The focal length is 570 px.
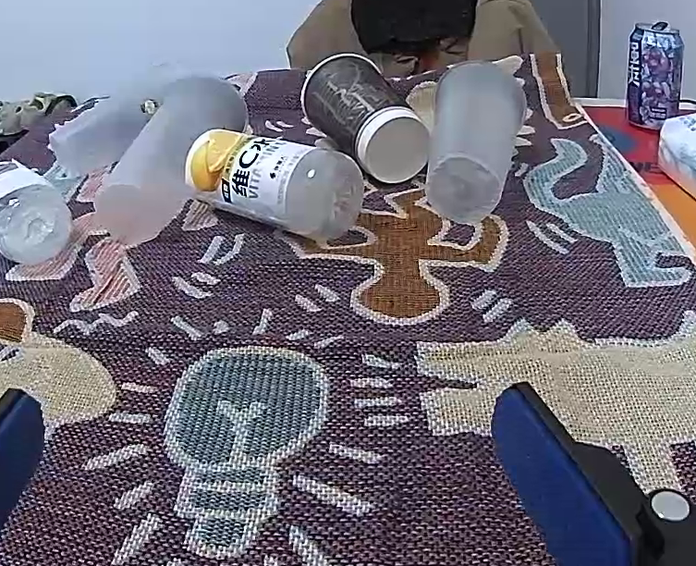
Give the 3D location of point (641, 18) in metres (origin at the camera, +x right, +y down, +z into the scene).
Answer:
(0.906, -0.747, 1.398)

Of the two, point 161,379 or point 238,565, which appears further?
point 161,379

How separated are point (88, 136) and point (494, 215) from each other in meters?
0.399

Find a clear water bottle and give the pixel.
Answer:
[17,213]

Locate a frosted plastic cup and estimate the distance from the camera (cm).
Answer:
[474,143], 39.5 cm

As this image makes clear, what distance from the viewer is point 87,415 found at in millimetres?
268

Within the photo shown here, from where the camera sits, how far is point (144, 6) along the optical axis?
1.703 m

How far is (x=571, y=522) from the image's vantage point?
3.39 inches

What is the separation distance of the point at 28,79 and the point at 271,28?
0.985 meters

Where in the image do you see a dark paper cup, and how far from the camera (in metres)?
[363, 116], 0.449 metres

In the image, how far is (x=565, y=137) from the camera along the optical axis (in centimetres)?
53.6

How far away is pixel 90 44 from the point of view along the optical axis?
1.768 m

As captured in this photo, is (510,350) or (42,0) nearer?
(510,350)

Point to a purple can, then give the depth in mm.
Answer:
[656, 74], 518 mm

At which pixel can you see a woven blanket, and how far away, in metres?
[266, 518], 0.221 metres

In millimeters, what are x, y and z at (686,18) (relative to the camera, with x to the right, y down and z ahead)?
(896, -631, 1150)

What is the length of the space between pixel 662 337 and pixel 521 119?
244 mm

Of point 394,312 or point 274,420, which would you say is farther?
point 394,312

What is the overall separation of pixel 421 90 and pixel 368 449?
0.470 m

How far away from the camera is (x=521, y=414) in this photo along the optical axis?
109 mm

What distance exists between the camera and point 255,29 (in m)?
1.763

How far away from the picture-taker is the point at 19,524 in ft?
0.685
